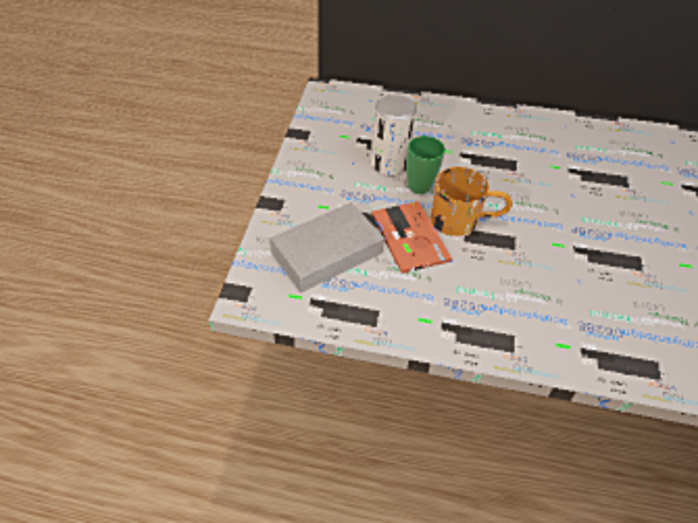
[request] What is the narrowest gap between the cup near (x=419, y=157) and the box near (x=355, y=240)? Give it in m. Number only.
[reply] 0.112
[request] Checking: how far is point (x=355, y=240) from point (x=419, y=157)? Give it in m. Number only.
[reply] 0.211
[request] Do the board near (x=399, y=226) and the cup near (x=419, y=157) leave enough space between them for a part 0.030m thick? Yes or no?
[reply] no
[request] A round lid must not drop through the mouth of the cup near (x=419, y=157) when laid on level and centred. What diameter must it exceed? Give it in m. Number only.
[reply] 0.055
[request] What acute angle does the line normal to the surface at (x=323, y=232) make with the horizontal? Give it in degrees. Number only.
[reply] 90
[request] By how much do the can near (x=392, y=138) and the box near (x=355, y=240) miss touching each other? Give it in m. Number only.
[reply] 0.114
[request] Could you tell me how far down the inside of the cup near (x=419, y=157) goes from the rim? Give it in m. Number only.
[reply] 0.082
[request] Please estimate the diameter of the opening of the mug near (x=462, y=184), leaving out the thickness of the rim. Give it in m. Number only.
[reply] 0.076
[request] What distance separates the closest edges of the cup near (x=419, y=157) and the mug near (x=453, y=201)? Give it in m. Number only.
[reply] 0.020
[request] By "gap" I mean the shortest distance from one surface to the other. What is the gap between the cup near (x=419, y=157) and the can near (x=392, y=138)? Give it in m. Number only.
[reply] 0.011
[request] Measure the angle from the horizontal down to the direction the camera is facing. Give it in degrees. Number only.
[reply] 50
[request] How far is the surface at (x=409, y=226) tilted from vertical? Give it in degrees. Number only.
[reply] 89
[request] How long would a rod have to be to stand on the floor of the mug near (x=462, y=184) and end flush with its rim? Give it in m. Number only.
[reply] 0.073
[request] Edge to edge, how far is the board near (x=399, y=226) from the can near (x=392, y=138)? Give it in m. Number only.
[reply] 0.073
